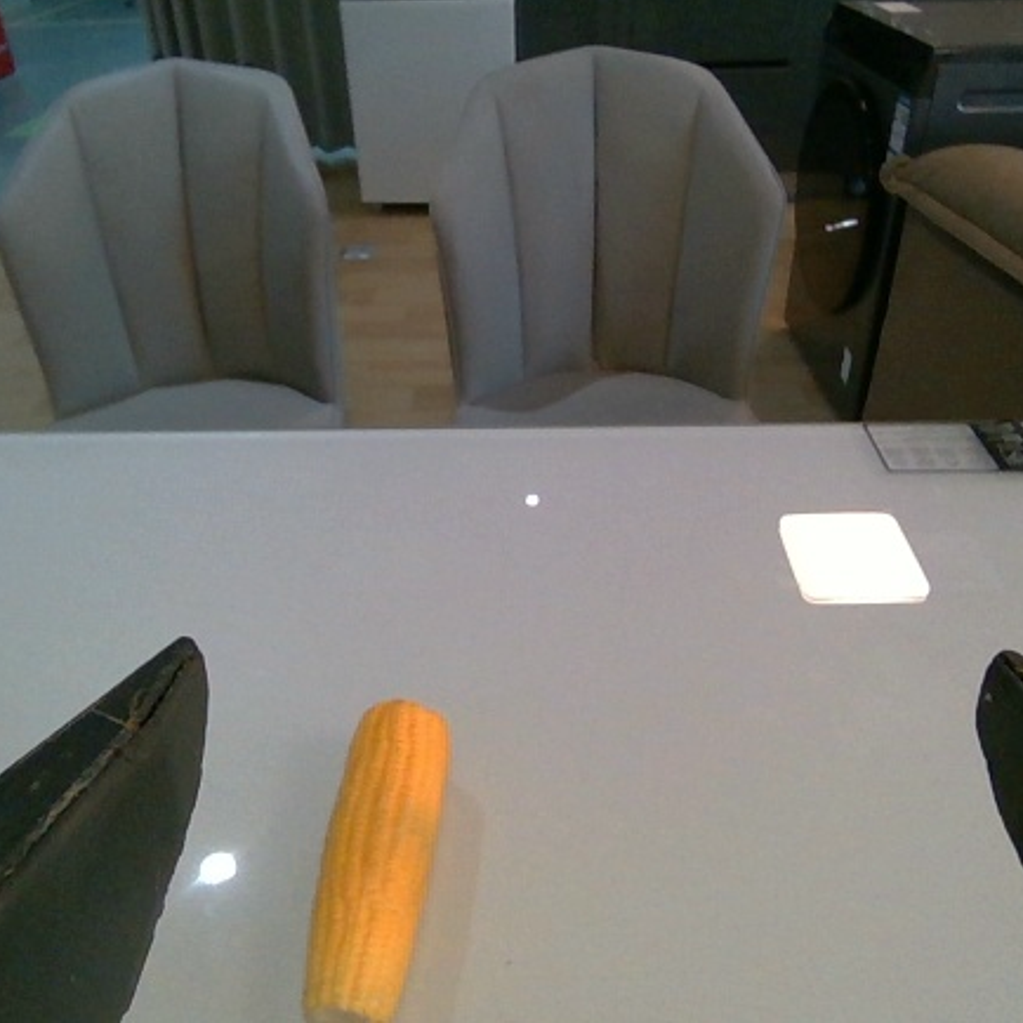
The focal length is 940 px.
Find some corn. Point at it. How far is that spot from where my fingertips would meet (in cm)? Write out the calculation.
Where the fingertips would meet: pixel (588, 679), depth ≈ 10.0 cm
Corn: pixel (375, 854), depth ≈ 41.3 cm
Forward = object depth - fingertip depth = 41.3 - 10.0 = 31.3 cm
Right of the fingertips ≈ -6.9 cm
Down from the fingertips ≈ 14.8 cm
Distance = √(forward² + right² + down²) = √(31.3² + (-6.9)² + 14.8²) = 35.3 cm
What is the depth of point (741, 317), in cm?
123.1
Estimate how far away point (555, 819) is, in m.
0.486
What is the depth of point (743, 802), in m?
0.499
